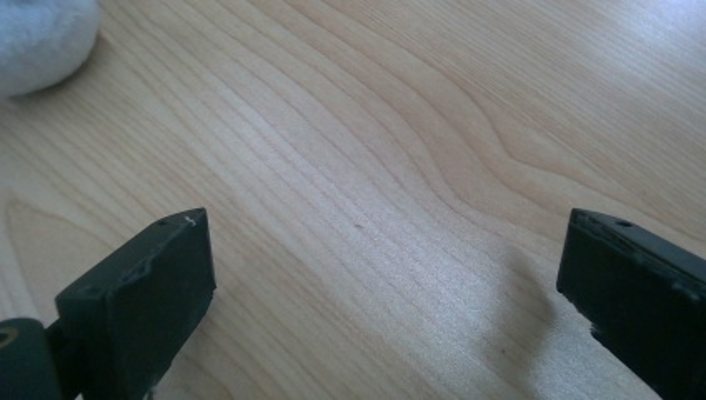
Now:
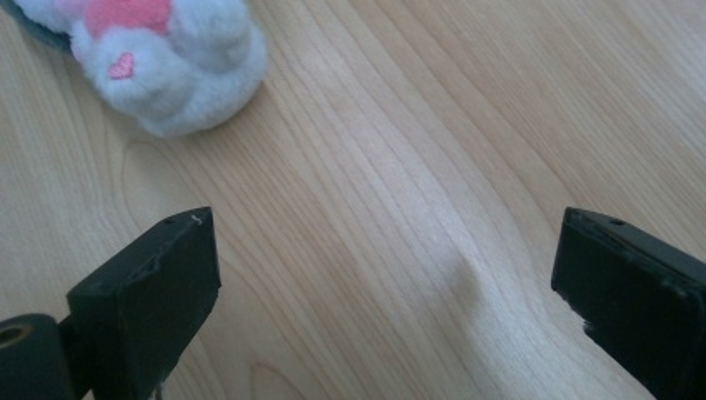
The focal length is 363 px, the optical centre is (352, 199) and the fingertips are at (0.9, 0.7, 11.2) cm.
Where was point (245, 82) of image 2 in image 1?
[61, 14]
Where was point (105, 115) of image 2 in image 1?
out of view
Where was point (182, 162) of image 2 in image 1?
[14, 134]
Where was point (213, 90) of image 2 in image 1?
[14, 18]
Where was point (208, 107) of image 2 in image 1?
[11, 38]
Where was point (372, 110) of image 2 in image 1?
[231, 46]
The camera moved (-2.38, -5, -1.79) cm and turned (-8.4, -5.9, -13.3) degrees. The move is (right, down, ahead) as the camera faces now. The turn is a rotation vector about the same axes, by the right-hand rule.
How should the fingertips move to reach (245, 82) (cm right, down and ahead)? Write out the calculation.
In image 1: (61, 14)
Lens distortion: small
Corrected for the turn = (61, 14) rotated by (8.4, 5.9, 13.3) degrees = (149, -104)
Shift in y = -104 − 82 = -186 px
Pixels from centre = -104 − 199 = -303 px
Depth = (focal length × move down − pixels from centre × move ahead) ÷ shift = (363 × (-5) − (-303) × (-1.79)) ÷ (-186) = (-1815 − 542.37) ÷ (-186) = -2357.37 ÷ (-186) = 12.7 cm
Right of the camera = (x − centre x) × depth ÷ focal length = (245 − 352) × 12.7 ÷ 363 = -3.7 cm
Down from the camera = (y − centre y) × depth ÷ focal length = (82 − 199) × 12.7 ÷ 363 = -4.1 cm
From the fingertips = (right, down, depth) − fingertips = (-3.7, -4.1, 12.7) − (0.9, 0.7, 11.2) = (-4.6, -4.8, 1.5) cm
Between the fingers? no
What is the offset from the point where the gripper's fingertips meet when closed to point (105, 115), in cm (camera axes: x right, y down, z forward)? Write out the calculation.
In image 1: out of view, so can't triangulate
Estimated depth ≈ 15.1 cm
Right of the camera = (x − centre x) × depth ÷ focal length = (105 − 352) × 15.1 ÷ 363 = -10.3 cm
Down from the camera = (y − centre y) × depth ÷ focal length = (115 − 199) × 15.1 ÷ 363 = -3.5 cm
From the fingertips = (right, down, depth) − fingertips = (-10.3, -3.5, 15.1) − (0.9, 0.7, 11.2) = (-11.2, -4.2, 3.9) cm
Between the fingers? no
